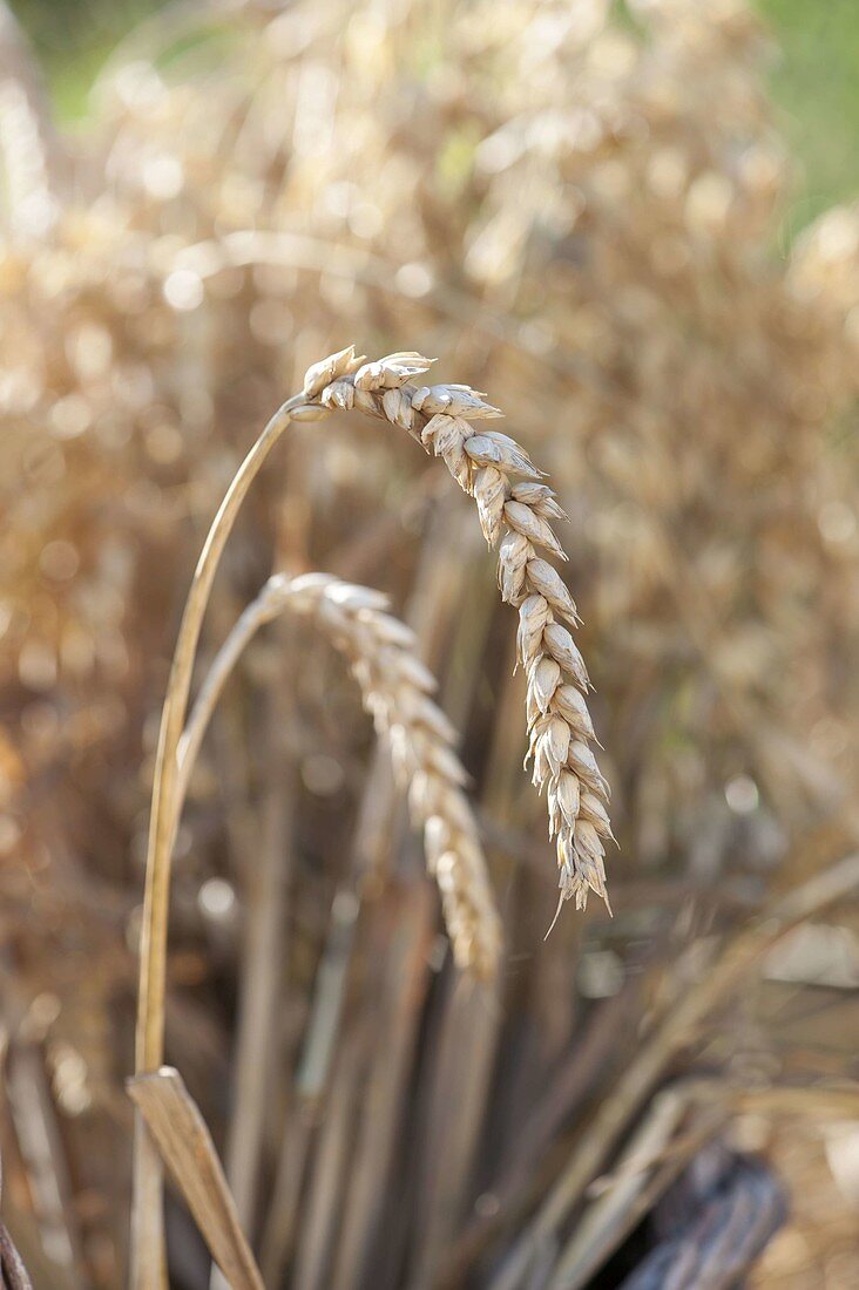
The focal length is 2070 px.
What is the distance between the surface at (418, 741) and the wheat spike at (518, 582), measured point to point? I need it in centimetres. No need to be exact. 7 cm
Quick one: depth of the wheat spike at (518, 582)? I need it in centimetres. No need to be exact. 30 cm
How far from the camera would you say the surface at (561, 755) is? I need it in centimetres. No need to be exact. 30 cm
